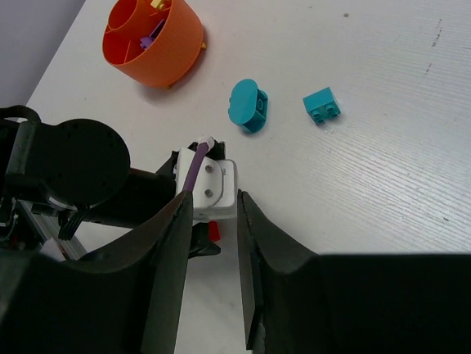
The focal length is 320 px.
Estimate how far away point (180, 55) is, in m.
0.48
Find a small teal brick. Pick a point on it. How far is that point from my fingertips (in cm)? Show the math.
Where the fingertips would meet: at (214, 198), depth ≈ 14.9 cm
Small teal brick: at (321, 106), depth ≈ 34.8 cm
Forward = object depth − fingertip depth = 34.8 − 14.9 = 19.9 cm
Right of the fingertips ≈ 10.8 cm
Down from the fingertips ≈ -7.7 cm
Straight-line distance = √(forward² + right² + down²) = √(19.9² + 10.8² + (-7.7)²) = 23.9 cm
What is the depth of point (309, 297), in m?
0.04
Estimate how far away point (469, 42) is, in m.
0.32
